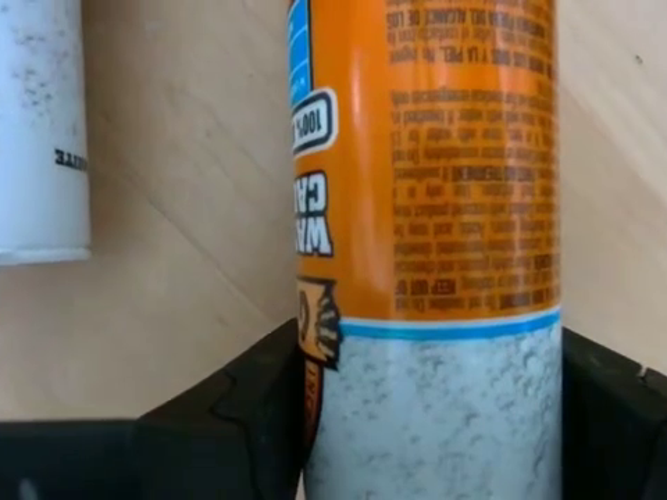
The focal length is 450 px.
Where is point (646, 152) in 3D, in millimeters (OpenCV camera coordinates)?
(76, -24, 101)

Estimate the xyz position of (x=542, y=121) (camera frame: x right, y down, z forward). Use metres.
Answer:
(0.034, -0.021, 0.070)

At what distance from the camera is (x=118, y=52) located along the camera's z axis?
9.7 centimetres

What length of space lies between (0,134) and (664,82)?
13.5cm

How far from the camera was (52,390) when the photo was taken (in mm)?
99

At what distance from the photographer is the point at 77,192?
8.3 cm

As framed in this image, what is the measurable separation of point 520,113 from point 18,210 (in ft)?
0.257

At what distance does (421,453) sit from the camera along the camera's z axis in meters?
0.065

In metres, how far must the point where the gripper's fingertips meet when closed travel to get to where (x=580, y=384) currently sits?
0.043

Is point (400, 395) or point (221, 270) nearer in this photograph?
point (400, 395)

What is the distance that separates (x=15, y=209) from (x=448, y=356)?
6.9 cm

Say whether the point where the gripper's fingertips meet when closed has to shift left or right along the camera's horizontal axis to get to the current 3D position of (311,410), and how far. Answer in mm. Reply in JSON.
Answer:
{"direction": "left", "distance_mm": 24}

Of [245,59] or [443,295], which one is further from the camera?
[245,59]

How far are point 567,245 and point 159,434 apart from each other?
0.313ft

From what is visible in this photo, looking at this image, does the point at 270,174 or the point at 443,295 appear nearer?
the point at 443,295

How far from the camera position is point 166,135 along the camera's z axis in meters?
0.098

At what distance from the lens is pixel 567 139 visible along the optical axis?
10.1 centimetres

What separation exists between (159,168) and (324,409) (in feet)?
0.202

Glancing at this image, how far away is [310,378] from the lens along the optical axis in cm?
7.6

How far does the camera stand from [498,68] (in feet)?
0.217

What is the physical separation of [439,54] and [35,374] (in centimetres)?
10.2

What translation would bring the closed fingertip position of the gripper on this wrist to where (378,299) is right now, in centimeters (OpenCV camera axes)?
(-1.4, -1.2, -4.1)

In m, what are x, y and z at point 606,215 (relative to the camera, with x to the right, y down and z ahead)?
(0.066, -0.008, 0.102)

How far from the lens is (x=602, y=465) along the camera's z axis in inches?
2.56
